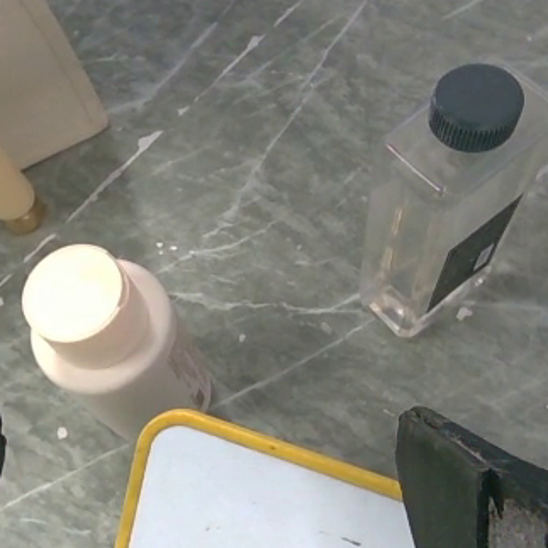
The range from the camera to the cream wide-lidded bottle is 11 in.
